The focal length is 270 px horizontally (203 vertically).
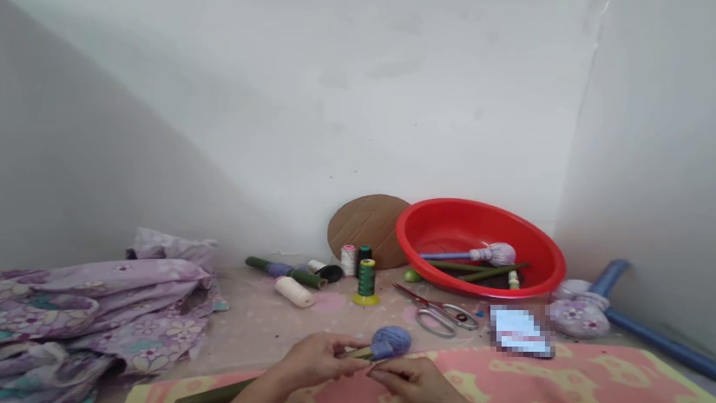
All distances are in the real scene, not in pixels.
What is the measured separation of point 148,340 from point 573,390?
609 millimetres

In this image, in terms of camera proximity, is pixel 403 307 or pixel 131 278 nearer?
pixel 131 278

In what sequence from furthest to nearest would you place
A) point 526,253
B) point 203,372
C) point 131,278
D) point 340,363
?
point 526,253, point 131,278, point 203,372, point 340,363

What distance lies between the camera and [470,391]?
0.300 meters

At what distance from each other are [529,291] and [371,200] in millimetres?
450

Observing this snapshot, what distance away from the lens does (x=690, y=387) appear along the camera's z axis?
0.316 m

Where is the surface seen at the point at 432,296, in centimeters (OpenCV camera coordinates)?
(17.4, 29.3, 59.4)

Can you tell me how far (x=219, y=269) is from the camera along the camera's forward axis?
0.731 metres

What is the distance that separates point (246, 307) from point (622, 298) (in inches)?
30.98

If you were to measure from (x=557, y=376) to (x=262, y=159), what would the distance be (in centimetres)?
82.6

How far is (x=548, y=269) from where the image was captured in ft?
2.023

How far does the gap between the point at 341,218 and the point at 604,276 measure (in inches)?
23.52

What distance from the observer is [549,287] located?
0.524 meters

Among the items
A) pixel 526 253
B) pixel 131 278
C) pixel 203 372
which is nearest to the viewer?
pixel 203 372

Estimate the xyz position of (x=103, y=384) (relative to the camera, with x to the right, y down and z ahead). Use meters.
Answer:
(-0.343, 0.324, 0.303)

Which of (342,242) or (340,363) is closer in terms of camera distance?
(340,363)

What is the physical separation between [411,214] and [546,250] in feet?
1.126

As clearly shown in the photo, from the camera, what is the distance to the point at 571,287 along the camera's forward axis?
0.535 metres

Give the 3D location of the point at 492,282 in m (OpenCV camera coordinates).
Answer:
(0.326, 0.259, 0.625)

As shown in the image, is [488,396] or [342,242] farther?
[342,242]

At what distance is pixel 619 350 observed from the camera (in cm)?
39.6

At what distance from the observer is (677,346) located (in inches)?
15.42

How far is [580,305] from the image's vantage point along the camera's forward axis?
0.442 meters
